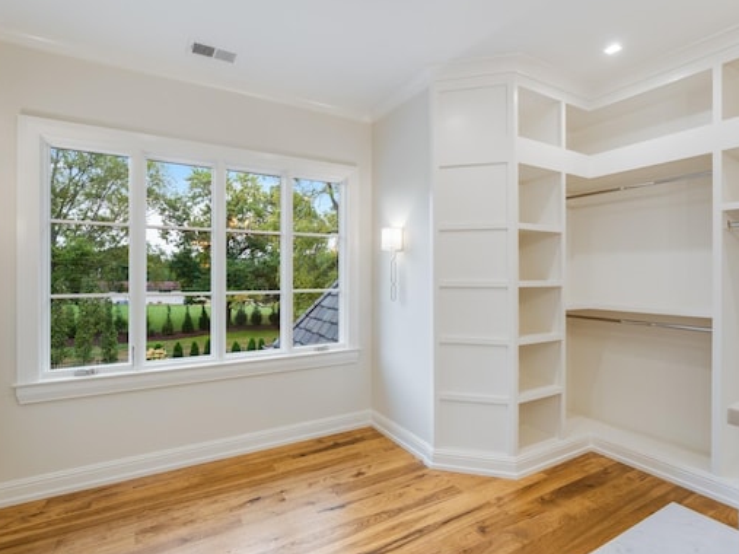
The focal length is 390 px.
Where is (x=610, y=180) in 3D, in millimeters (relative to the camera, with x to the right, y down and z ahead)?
(1916, -778, 3215)

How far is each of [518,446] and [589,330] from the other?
4.40ft

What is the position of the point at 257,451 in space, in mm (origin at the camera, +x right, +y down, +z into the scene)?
(-894, 1375, 3069)

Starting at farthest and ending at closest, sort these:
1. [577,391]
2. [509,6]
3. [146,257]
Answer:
[577,391] → [146,257] → [509,6]

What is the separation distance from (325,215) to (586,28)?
225 cm

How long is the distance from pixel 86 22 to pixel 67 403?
2350 mm

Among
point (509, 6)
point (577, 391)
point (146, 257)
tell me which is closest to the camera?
point (509, 6)

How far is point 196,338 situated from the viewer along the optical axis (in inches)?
117

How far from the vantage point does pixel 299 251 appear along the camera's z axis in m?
3.41

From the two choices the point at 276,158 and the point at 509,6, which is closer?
the point at 509,6

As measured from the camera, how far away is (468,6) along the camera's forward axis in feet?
7.30

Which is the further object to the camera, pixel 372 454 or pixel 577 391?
pixel 577 391

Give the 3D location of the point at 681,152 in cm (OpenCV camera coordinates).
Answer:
(204, -82, 266)

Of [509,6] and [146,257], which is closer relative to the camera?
[509,6]

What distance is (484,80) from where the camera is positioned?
279 cm

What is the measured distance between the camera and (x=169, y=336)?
2.88 meters

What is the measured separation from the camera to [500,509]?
2.37 meters

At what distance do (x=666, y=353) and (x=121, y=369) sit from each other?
4.00 meters

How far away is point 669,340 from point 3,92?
4.82 meters

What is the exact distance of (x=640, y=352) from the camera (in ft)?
10.6

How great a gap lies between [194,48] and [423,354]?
8.79 ft

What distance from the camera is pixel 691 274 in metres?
2.89

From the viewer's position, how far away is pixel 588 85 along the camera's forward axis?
10.2 ft
